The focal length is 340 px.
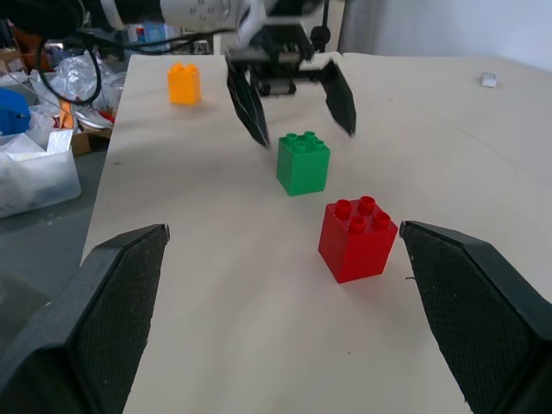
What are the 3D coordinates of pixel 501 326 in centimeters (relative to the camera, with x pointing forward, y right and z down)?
(6.2, 4.3, 2.2)

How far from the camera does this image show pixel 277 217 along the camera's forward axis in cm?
24.9

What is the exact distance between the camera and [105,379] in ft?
0.203

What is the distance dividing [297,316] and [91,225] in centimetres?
15.5

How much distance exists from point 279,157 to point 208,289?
12.7 cm

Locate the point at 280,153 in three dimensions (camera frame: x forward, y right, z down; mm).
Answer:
(270, 9, -41)

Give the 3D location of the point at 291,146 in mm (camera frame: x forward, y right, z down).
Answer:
(260, 17, -45)

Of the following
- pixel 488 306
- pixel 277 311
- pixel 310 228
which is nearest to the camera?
pixel 488 306

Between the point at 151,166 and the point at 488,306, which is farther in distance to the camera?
the point at 151,166

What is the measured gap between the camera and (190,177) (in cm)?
28.7

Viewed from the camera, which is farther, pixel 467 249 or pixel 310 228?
pixel 310 228

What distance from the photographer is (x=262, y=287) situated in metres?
0.196

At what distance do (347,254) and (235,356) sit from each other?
78 mm

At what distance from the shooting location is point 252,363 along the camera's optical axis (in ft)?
0.523

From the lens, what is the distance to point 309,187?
271mm

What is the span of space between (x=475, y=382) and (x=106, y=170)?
11.70 inches

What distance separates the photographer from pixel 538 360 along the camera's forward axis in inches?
2.18

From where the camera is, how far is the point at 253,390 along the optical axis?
0.490 ft

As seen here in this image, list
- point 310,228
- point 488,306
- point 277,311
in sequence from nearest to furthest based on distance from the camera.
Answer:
point 488,306 → point 277,311 → point 310,228

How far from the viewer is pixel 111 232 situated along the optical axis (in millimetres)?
232

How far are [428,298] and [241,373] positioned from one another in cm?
10.1

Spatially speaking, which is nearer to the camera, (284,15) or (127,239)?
(127,239)

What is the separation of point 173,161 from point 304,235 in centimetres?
14.6
